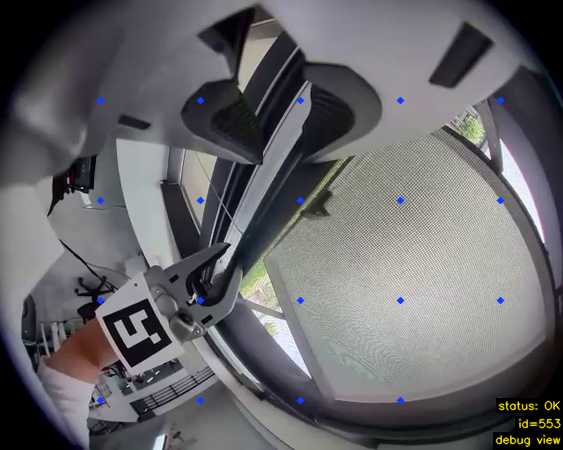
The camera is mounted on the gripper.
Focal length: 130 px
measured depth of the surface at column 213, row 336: 138.0 centimeters
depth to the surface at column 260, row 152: 9.3 centimeters
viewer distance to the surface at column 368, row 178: 32.7 centimeters
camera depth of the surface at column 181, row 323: 9.7 centimeters
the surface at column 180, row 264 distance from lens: 14.4 centimeters
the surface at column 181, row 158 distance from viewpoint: 59.8 centimeters
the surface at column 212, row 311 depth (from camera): 14.4 centimeters
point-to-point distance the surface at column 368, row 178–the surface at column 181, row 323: 47.9 centimeters
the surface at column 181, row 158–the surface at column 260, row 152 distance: 82.8 centimeters
